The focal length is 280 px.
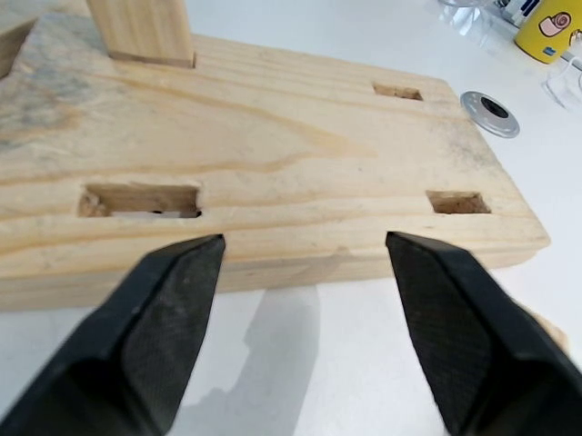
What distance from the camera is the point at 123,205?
0.105 metres

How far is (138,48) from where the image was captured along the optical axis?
0.123 metres

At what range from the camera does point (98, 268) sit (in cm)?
8.1

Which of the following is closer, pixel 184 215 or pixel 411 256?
pixel 411 256

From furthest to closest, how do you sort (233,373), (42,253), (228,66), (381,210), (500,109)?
(500,109)
(228,66)
(381,210)
(233,373)
(42,253)

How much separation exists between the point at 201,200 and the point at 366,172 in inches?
2.97

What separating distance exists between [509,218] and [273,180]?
121 mm

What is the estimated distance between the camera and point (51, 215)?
0.084 m

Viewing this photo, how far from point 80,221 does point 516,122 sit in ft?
1.088

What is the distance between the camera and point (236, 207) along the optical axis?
10.2 centimetres

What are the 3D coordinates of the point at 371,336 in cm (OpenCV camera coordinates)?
(3.3, 4.6, 12.0)

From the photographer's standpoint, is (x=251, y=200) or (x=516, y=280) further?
(x=516, y=280)

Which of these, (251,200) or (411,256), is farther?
(251,200)

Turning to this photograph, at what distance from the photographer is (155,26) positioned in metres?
0.118

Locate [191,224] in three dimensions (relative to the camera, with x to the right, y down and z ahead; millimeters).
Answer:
(-36, -2, 94)

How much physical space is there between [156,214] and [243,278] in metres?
0.045

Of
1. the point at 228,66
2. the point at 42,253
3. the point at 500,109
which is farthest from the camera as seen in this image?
the point at 500,109

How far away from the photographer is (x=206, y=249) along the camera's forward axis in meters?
0.081

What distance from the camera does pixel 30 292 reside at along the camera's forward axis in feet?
0.273

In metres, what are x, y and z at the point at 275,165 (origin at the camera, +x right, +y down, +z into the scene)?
(-0.009, -0.028, 0.117)

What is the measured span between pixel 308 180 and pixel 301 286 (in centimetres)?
4.7

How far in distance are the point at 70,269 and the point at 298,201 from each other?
77mm

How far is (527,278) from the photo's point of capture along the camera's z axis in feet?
0.517
